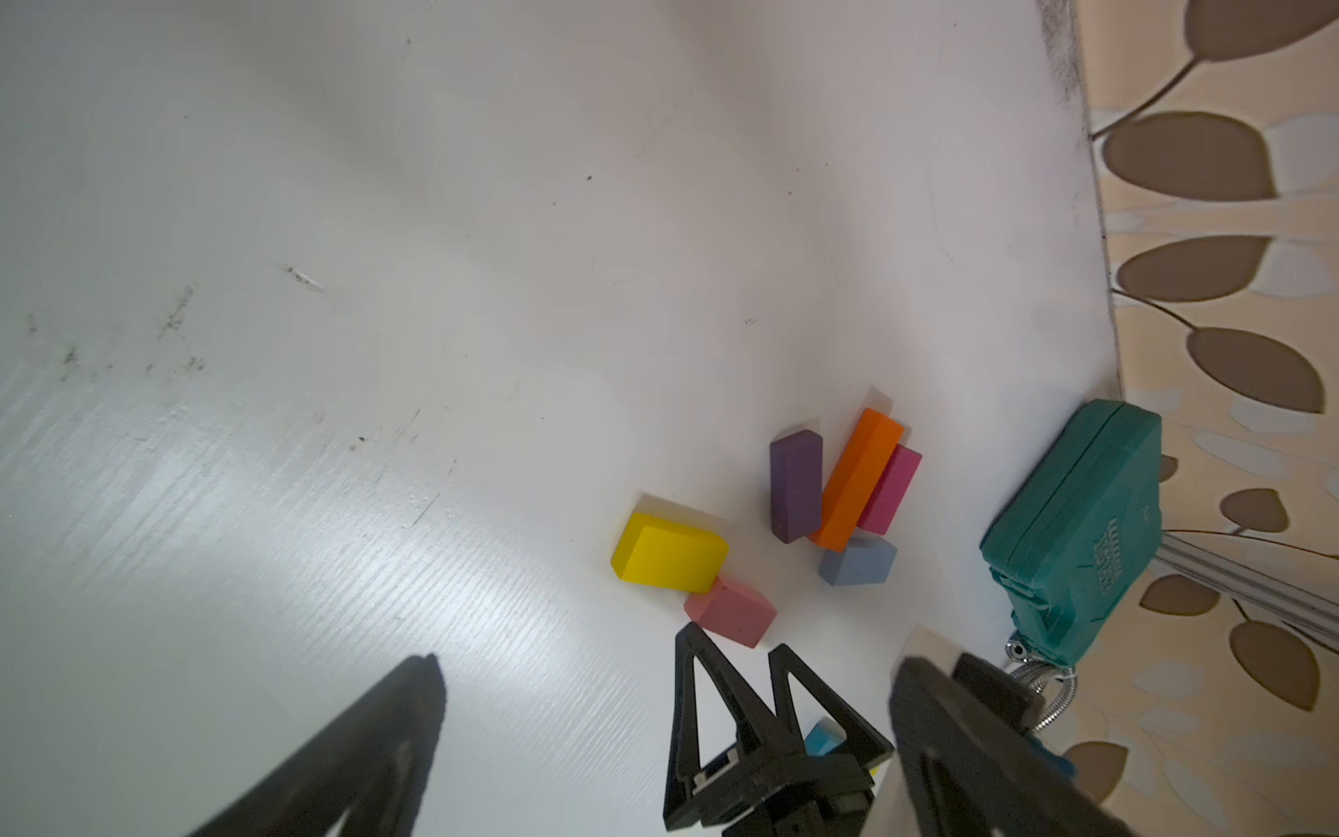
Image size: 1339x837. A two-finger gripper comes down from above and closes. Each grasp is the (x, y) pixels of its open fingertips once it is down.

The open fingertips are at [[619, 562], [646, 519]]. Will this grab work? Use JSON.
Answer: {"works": false, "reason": "too_narrow"}

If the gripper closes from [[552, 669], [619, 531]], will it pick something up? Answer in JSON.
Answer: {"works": false, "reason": "finger_hits_object"}

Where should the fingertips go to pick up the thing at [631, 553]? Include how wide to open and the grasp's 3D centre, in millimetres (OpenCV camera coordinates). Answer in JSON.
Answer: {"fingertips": [[649, 593], [688, 504]], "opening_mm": 52, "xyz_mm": [0, 68, 255]}

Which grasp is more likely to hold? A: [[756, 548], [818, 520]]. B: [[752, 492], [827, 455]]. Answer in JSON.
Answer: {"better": "B", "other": "blocked"}

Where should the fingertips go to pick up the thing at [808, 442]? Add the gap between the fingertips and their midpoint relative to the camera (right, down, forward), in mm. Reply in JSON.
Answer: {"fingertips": [[748, 513], [828, 471]], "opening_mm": 62, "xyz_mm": [75, 43, 287]}

